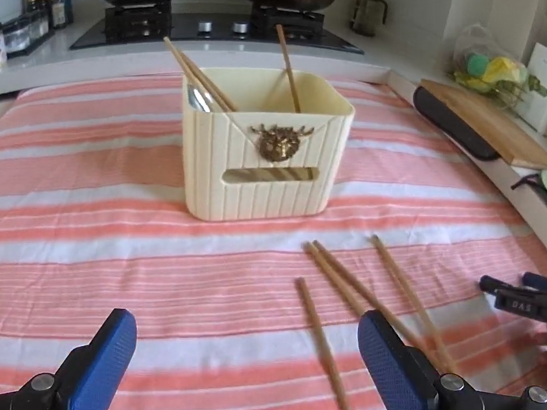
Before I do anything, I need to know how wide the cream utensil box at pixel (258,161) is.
15.2 centimetres.
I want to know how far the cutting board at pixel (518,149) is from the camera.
43.9 centimetres.
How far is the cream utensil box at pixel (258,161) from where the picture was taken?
30.1 centimetres.
